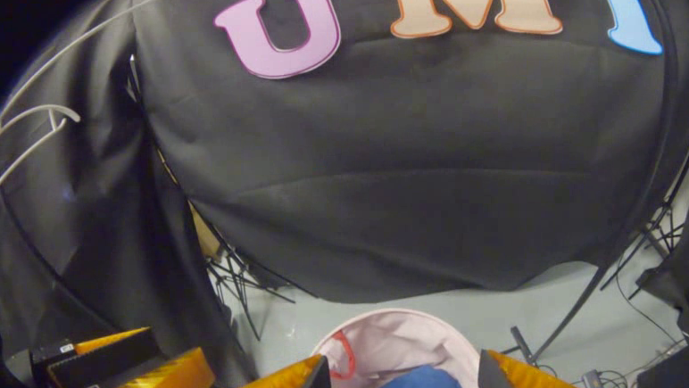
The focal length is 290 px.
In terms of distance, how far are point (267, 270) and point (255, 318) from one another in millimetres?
513

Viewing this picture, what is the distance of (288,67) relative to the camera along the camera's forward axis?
56.2 centimetres

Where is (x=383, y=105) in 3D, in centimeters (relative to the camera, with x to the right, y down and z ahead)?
(7.2, -21.1, 56.8)

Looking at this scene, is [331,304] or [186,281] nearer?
[186,281]

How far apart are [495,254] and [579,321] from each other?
2.384ft

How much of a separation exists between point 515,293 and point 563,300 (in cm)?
26.1

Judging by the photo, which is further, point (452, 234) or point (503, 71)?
point (452, 234)

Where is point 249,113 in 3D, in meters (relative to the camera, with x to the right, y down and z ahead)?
(-0.234, -0.226, 0.644)

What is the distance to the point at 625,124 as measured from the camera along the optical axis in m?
0.398

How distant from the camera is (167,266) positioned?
726 millimetres

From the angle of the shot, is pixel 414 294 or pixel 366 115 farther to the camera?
pixel 414 294

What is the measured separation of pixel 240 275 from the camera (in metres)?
1.087

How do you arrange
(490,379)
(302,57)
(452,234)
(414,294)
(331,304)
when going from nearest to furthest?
(490,379)
(302,57)
(452,234)
(414,294)
(331,304)

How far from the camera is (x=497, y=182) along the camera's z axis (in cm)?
60.4

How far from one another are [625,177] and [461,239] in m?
0.523

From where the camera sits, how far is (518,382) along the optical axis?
0.251 ft

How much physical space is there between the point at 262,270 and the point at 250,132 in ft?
2.227

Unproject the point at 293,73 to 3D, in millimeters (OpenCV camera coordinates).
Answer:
(-122, -301, 568)

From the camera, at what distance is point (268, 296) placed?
56.05 inches

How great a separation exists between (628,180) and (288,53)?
0.899m

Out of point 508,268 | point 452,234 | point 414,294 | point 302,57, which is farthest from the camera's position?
point 414,294

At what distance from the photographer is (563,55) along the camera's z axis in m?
0.384

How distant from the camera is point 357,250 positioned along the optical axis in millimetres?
870
